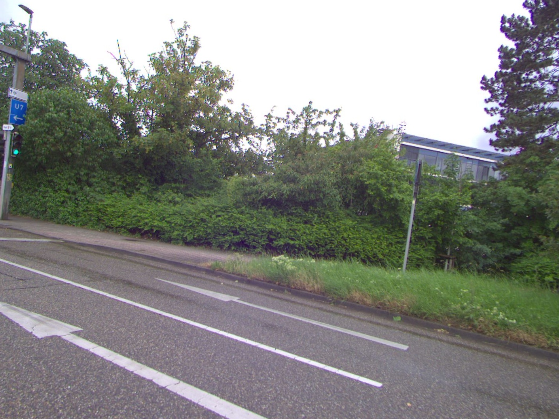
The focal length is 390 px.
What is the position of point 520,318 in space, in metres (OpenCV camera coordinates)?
(4.06, 1.78, 6.88)

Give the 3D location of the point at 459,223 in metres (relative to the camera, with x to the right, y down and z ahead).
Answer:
(6.09, 0.46, 13.79)

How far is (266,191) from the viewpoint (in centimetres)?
1394

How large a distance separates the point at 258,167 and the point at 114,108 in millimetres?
6888

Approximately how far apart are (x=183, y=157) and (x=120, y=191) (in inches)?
114

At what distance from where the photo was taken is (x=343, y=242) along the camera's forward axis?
46.5 ft

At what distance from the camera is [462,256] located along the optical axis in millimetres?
15619

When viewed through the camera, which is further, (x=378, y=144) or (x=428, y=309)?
(x=378, y=144)

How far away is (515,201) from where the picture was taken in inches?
571

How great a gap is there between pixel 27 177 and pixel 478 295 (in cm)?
1658

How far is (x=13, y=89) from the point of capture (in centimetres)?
1413

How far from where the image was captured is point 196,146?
60.6ft

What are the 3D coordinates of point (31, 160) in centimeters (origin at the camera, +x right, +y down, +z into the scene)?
(-972, -184, 1467)

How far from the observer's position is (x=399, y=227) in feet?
47.4

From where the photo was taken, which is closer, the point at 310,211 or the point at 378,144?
the point at 310,211

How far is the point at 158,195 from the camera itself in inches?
596

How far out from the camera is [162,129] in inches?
648

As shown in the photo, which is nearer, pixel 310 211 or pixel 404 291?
pixel 404 291

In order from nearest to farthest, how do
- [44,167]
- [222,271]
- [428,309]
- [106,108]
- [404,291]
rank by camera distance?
[428,309] < [404,291] < [222,271] < [106,108] < [44,167]

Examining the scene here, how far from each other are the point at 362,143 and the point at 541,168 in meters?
6.54

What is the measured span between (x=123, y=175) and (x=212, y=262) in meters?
9.37

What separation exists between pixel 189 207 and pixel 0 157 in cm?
912

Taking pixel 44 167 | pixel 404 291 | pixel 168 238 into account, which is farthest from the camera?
pixel 44 167
